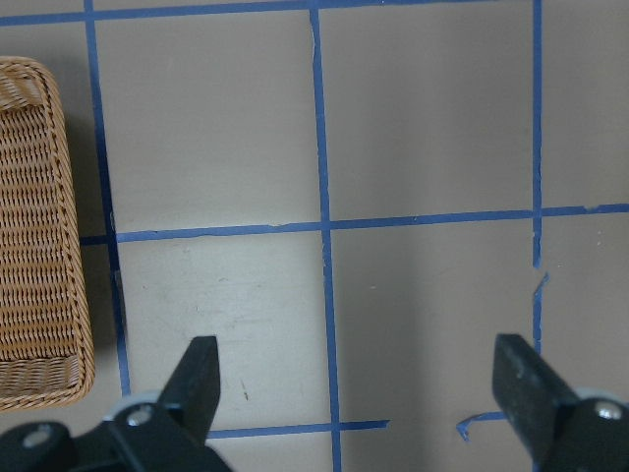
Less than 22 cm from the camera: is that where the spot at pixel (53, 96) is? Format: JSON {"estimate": false}
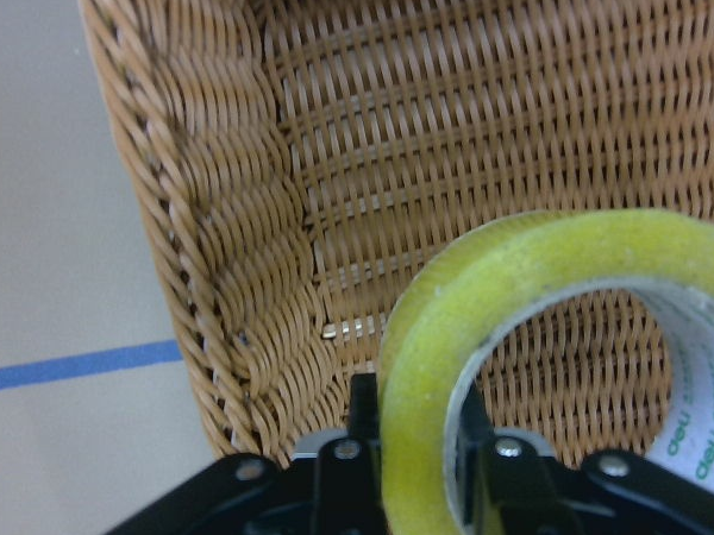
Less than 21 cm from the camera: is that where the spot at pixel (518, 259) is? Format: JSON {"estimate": true}
